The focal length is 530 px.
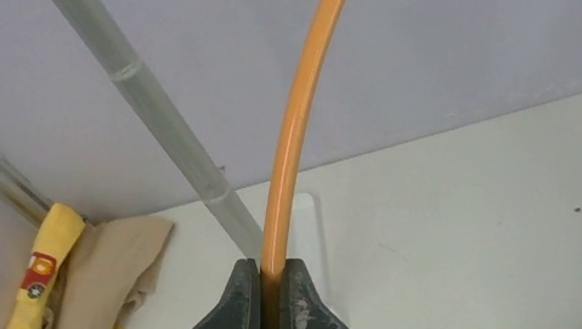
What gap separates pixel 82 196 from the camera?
0.741 metres

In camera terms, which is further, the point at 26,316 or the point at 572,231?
the point at 26,316

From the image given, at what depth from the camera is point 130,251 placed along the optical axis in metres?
0.690

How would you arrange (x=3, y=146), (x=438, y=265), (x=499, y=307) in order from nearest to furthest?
(x=499, y=307), (x=438, y=265), (x=3, y=146)

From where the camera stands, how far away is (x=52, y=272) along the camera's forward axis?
630 mm

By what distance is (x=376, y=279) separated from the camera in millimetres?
570

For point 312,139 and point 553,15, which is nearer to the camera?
point 553,15

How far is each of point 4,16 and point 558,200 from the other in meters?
0.609

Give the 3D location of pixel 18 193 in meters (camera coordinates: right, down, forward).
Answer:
(-0.367, 0.039, 0.698)

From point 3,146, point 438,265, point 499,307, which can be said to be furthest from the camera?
point 3,146

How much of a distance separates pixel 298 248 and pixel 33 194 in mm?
380

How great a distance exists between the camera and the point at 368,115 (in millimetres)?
657

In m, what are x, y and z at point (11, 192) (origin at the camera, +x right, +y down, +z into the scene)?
(-0.375, 0.038, 0.694)

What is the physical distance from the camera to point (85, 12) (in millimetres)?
269

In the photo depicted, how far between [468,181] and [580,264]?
152mm

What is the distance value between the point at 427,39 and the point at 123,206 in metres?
0.472

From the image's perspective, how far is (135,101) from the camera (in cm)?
30.6

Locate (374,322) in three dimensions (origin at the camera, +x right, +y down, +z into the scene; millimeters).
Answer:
(87, 164, 537)

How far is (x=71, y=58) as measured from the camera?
583mm

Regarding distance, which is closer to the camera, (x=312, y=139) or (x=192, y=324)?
(x=192, y=324)

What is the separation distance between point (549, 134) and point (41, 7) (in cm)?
57.3

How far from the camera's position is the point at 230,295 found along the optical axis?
110 mm

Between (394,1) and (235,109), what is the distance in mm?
220
